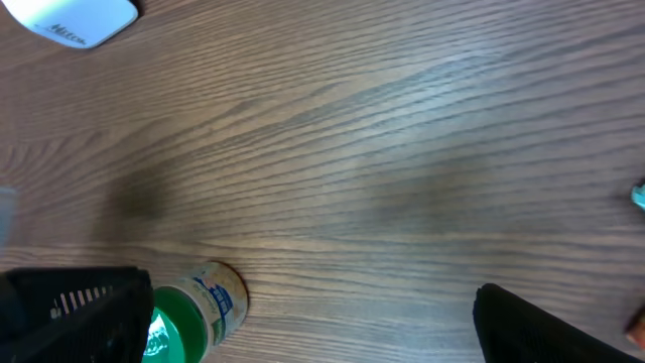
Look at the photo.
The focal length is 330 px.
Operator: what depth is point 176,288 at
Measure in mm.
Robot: 241 millimetres
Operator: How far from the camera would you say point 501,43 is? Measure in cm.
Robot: 21.2 centimetres
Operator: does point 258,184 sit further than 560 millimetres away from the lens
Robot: no
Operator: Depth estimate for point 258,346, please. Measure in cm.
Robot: 30.2 centimetres
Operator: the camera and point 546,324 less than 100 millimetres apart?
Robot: yes
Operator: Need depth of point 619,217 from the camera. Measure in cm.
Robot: 20.1 centimetres
